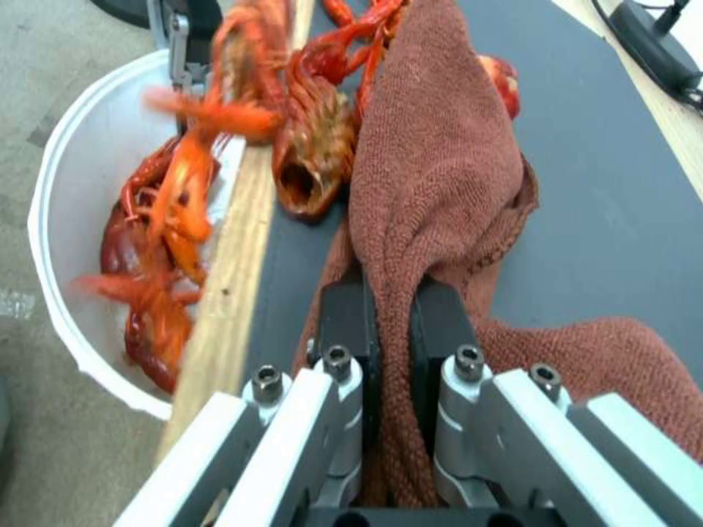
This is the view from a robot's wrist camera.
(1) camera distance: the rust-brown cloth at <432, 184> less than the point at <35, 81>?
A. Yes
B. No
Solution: A
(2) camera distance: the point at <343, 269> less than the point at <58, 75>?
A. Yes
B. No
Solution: A
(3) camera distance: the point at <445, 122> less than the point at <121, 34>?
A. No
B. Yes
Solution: B
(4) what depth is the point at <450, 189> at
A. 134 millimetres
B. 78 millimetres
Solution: A
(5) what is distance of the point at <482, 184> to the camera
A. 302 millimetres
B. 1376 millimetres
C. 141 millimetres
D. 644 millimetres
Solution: C
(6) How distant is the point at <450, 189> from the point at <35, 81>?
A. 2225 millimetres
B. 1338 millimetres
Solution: B
